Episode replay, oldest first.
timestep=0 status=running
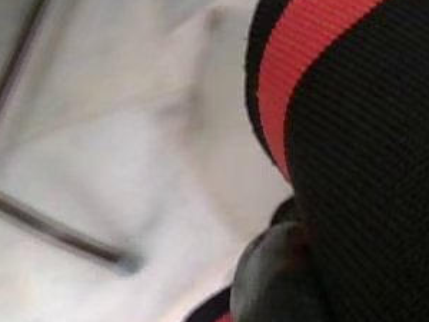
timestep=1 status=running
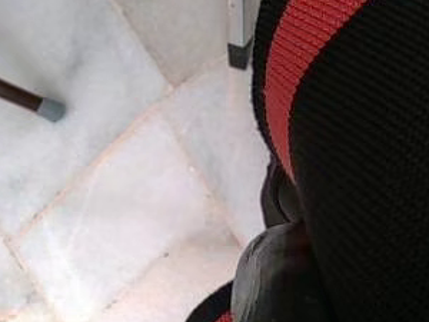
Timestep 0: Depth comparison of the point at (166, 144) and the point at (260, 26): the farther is the point at (166, 144).
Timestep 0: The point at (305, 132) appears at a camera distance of 71 millimetres.
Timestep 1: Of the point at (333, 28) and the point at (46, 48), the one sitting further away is the point at (46, 48).
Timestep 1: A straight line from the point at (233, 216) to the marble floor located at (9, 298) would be 306 millimetres long.
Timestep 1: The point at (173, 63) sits 706 millimetres from the camera.
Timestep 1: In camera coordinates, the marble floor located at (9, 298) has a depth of 750 millimetres.
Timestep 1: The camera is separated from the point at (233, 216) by 672 millimetres.
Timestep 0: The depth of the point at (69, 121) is 871 millimetres.
